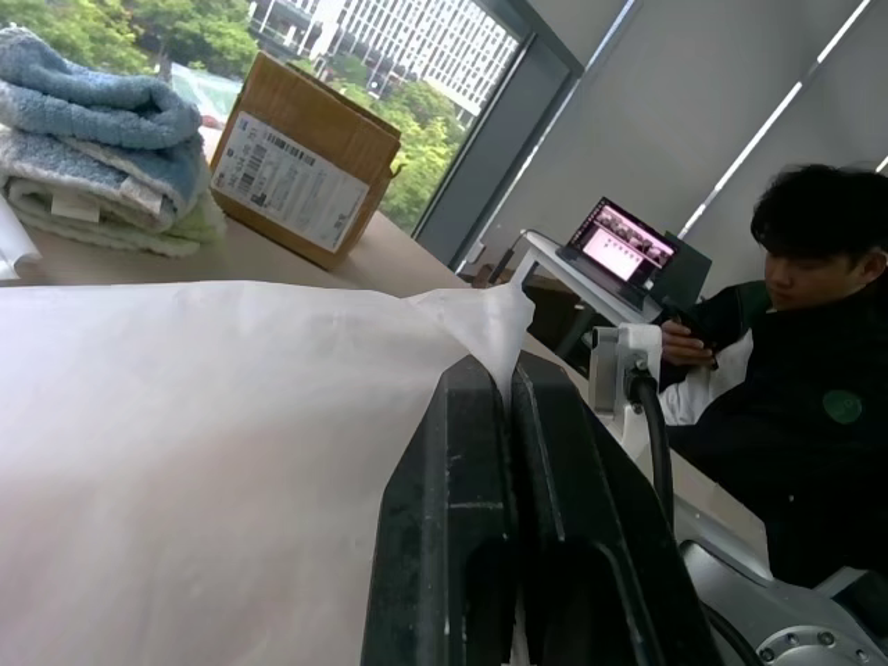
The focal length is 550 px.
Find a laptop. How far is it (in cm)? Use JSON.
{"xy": [615, 249], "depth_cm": 109.3}
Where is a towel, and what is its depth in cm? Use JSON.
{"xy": [50, 96], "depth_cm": 32.7}
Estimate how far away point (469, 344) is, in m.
0.09
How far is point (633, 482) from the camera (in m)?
0.06
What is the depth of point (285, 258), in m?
0.50
